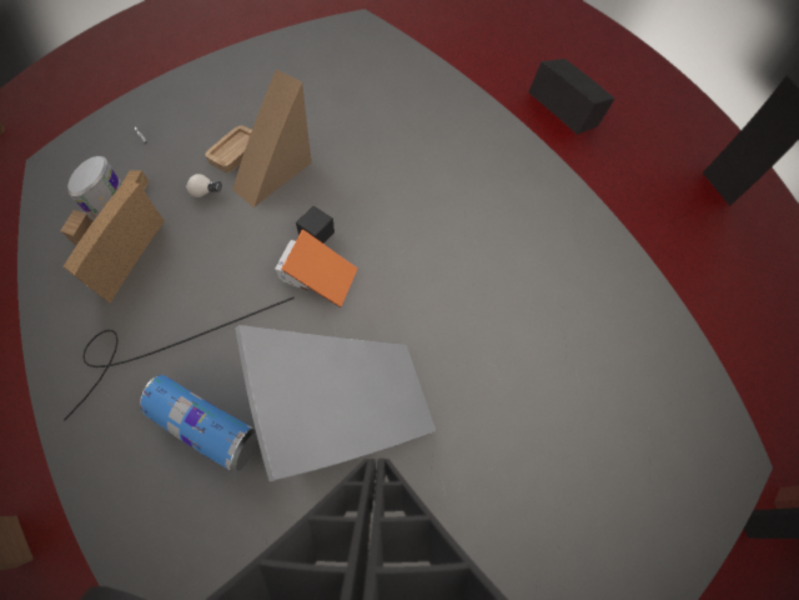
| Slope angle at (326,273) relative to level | 36 deg |
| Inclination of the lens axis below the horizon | 66 deg |
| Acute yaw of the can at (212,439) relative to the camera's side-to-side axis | 22 deg |
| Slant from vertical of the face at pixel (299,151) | 0 deg |
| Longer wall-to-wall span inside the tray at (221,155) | 0.069 metres |
